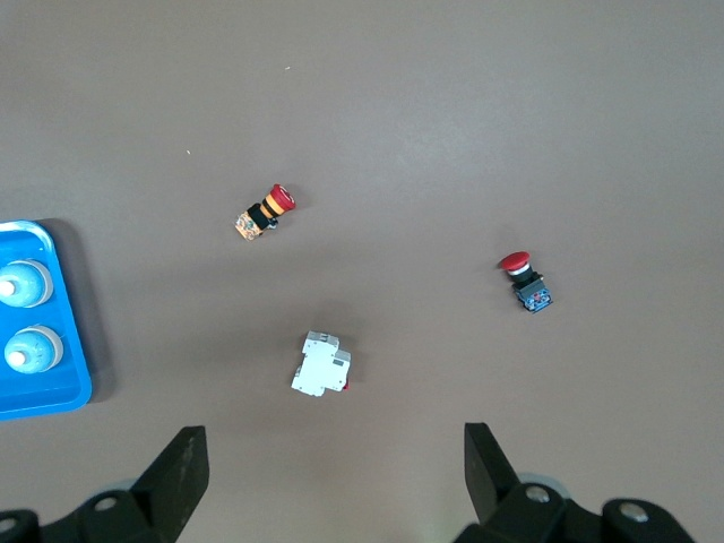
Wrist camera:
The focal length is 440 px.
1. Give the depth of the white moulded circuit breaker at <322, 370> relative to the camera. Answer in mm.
It's about 582 mm away.
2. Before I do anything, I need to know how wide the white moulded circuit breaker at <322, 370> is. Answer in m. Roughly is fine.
Maybe 0.06 m.
